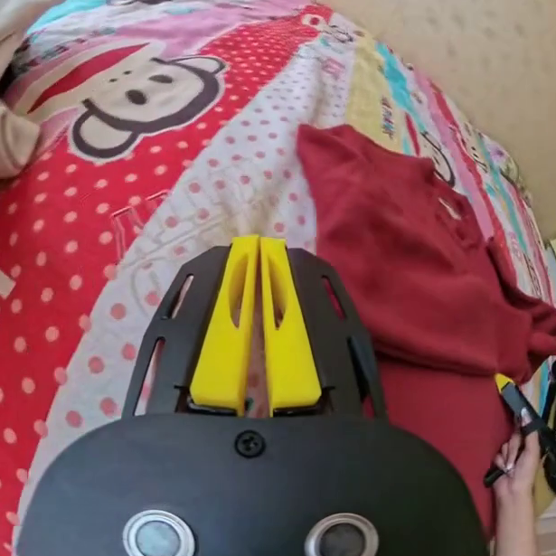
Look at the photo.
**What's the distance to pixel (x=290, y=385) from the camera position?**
6.9 centimeters.

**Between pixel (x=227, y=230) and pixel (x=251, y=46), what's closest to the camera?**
Pixel (x=227, y=230).

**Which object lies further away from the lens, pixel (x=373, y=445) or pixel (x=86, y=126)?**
Pixel (x=86, y=126).

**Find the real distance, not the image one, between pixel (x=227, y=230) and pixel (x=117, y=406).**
12.8 centimeters.

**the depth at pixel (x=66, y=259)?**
11.9 centimeters.

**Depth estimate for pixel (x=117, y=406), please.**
10.6 centimeters.

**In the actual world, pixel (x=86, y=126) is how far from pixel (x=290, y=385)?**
24.0 centimeters.

